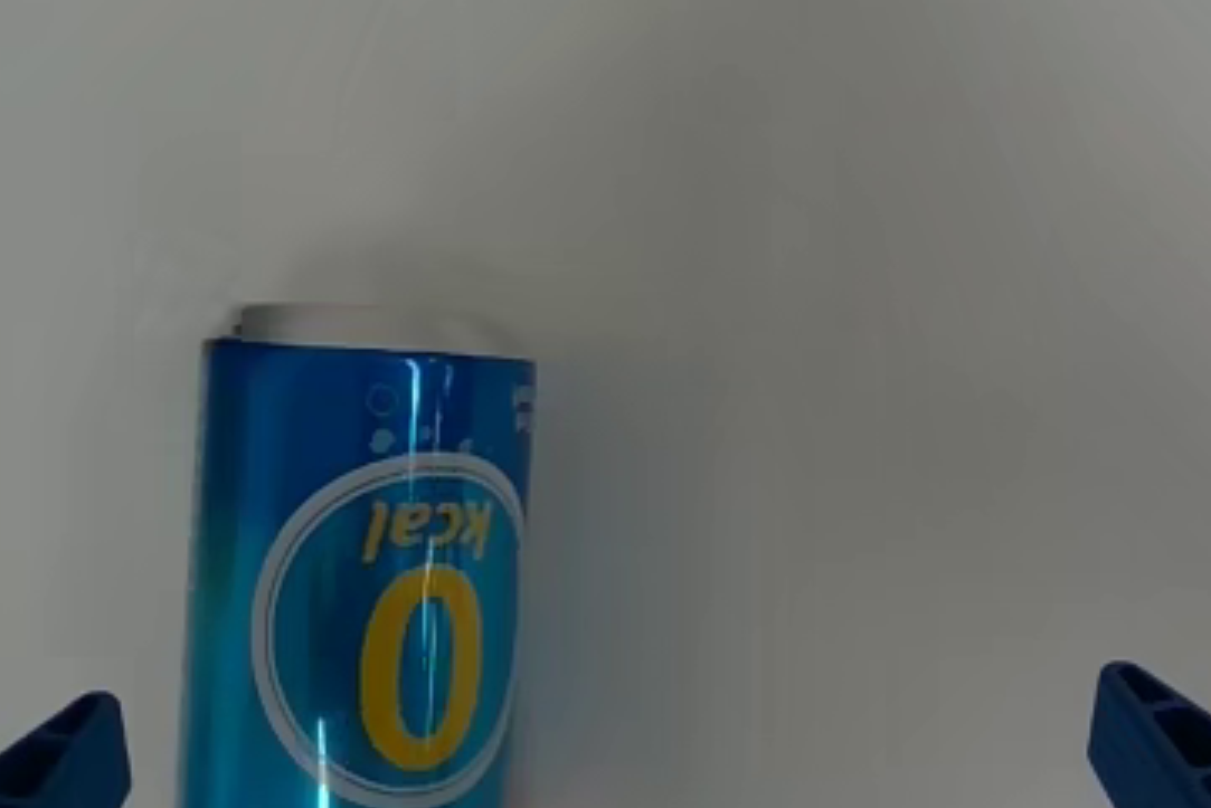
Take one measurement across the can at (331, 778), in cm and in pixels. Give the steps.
Actual size ≈ 5.0 cm
Edge pixels: (178, 769), (509, 789)
Size in the image = √((509 − 178)² + (789 − 769)²) = 332 px
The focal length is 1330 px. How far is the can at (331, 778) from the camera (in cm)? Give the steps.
Distance from the camera = focal length × actual size ÷ size in the image = 1330 × 5.0 ÷ 332 = 20.0 cm
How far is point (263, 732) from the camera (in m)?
0.19
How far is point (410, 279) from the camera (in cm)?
24.0
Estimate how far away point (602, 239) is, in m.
0.23
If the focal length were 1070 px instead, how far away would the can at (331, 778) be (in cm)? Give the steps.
Distance from the camera = focal length × actual size ÷ size in the image = 1070 × 5.0 ÷ 332 = 16.1 cm
